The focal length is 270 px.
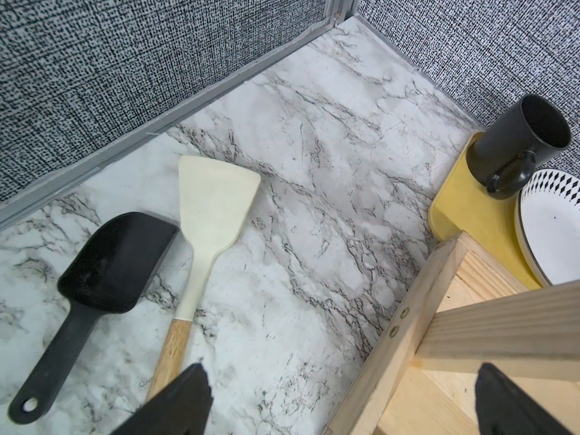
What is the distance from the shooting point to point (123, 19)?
0.298 meters

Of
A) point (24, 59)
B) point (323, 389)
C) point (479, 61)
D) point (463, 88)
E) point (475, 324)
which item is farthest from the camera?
point (463, 88)

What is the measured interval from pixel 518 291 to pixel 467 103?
327 millimetres

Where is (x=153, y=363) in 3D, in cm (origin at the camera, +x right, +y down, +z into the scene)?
(-10.5, 10.9, 23.7)

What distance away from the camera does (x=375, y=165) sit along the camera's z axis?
0.343 meters

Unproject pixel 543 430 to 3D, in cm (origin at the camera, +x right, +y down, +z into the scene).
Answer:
(6.2, 4.9, 5.6)

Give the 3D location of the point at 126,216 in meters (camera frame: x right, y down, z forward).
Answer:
(-0.136, -0.001, 0.261)

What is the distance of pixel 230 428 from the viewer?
0.222 meters

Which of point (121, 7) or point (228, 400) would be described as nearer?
point (228, 400)

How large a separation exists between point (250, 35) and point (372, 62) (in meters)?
0.186

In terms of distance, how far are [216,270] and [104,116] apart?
0.221 meters

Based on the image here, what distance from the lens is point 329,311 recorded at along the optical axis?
26.8 centimetres

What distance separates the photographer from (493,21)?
36.5 cm

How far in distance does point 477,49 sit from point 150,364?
0.564 meters

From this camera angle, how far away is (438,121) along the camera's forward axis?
0.391 metres

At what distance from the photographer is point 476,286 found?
0.923 feet

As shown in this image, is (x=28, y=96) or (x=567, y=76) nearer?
(x=28, y=96)

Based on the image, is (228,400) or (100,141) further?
(100,141)

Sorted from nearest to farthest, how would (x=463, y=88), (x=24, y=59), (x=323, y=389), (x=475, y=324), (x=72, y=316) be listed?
(x=475, y=324) < (x=72, y=316) < (x=323, y=389) < (x=24, y=59) < (x=463, y=88)

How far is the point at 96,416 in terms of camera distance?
0.723 ft

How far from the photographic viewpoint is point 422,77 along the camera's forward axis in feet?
1.394

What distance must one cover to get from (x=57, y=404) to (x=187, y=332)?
8.8cm

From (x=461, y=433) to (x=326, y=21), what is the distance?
0.602m
